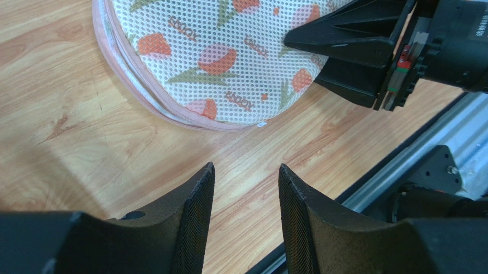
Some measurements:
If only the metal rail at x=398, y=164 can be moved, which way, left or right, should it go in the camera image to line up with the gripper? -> left
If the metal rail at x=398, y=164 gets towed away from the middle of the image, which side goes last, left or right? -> left
